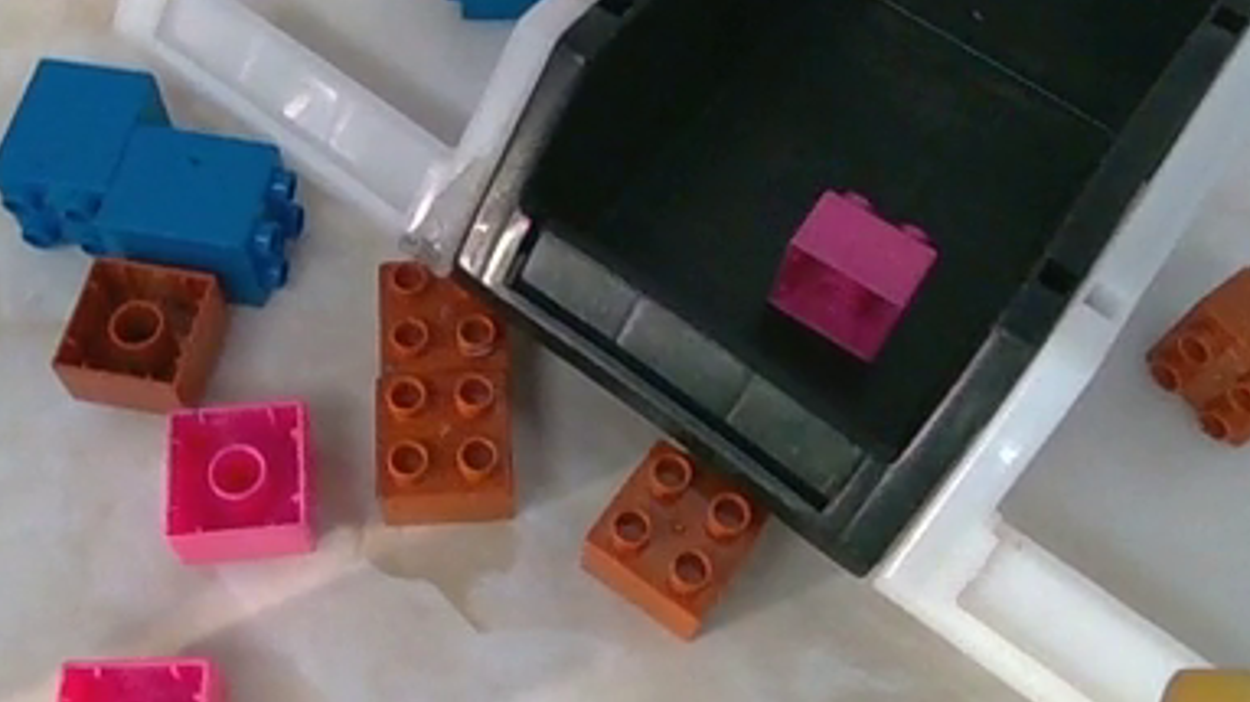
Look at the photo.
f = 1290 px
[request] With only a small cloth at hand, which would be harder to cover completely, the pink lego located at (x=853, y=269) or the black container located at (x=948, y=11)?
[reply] the black container
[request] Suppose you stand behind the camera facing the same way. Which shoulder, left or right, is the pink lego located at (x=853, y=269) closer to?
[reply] right
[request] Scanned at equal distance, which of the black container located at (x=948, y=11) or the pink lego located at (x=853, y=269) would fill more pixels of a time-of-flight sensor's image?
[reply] the black container
